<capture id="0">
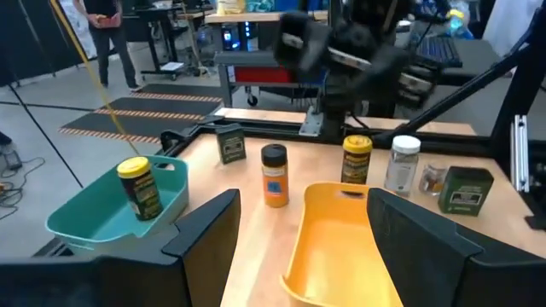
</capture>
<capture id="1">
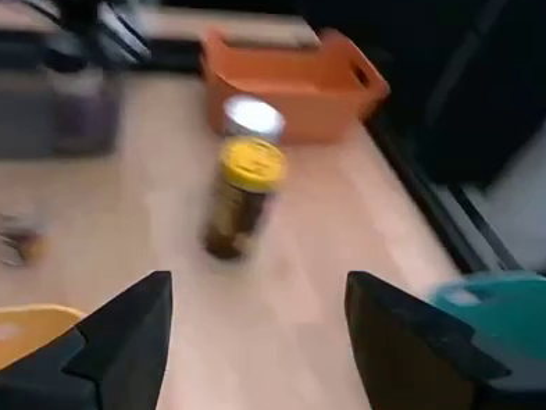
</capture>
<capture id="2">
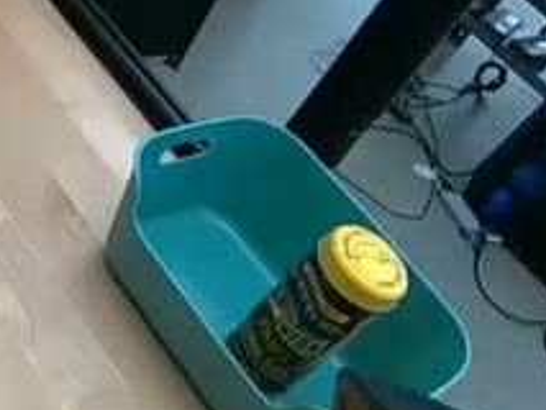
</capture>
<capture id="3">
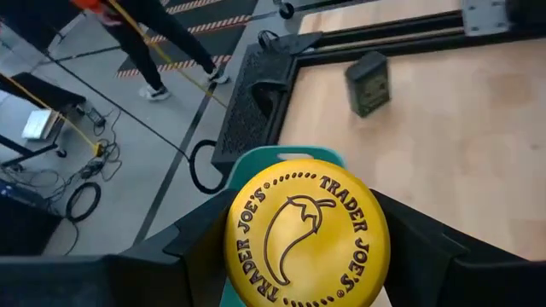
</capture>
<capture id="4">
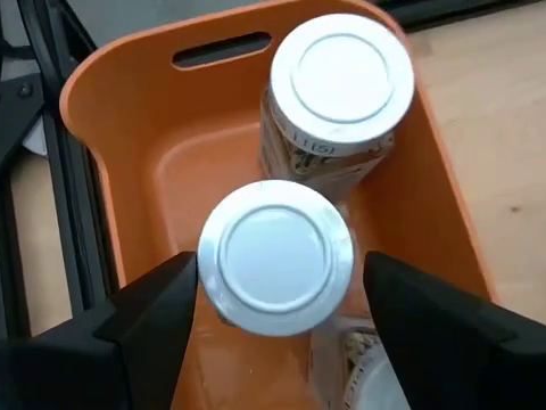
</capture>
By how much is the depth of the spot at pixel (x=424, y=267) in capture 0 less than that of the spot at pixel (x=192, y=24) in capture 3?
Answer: 2707 mm.
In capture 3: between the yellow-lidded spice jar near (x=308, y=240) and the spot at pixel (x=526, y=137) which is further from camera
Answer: The spot at pixel (x=526, y=137).
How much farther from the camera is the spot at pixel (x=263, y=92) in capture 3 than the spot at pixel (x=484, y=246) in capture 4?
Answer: 305 mm.
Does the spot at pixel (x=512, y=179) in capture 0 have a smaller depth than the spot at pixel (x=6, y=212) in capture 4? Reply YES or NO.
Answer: NO.
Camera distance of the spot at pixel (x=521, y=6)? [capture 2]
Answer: About 3238 mm.
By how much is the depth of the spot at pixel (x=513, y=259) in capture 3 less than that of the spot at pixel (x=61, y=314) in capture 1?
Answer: 194 mm.
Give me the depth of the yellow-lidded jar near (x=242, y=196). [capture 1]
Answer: About 349 mm.
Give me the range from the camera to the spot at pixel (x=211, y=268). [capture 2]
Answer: About 552 mm.
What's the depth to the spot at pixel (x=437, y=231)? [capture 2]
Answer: About 2470 mm.
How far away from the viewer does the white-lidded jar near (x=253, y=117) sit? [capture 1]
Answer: About 385 mm.
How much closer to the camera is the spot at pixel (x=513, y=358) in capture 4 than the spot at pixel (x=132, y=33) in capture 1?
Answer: 501 mm.
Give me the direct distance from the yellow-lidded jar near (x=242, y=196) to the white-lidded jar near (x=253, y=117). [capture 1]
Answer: About 77 mm.
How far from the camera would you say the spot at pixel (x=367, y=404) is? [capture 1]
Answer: About 350 mm.
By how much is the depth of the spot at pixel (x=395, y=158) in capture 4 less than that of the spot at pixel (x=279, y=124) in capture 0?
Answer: 599 mm.
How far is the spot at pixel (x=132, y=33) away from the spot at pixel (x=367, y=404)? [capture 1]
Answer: About 495 mm.
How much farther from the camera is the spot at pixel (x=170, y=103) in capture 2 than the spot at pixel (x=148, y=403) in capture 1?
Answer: 551 mm.
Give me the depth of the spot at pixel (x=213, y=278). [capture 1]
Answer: About 389 mm.
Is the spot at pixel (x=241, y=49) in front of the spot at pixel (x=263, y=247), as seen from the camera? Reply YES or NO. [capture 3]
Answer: NO.
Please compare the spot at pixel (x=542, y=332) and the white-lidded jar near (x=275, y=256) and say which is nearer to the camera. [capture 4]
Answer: The spot at pixel (x=542, y=332).
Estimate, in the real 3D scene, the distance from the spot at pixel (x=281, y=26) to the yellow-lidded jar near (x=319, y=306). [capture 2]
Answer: About 2478 mm.
